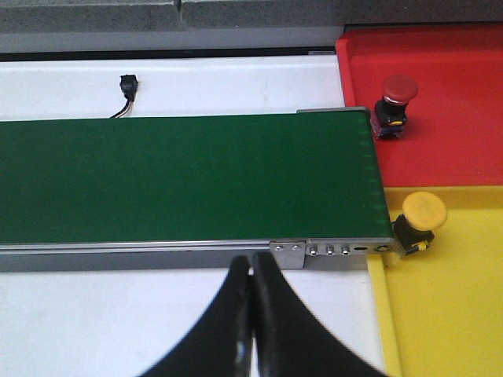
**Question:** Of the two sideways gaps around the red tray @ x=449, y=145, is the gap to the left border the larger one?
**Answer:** yes

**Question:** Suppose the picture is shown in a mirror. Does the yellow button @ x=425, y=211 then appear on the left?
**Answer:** yes

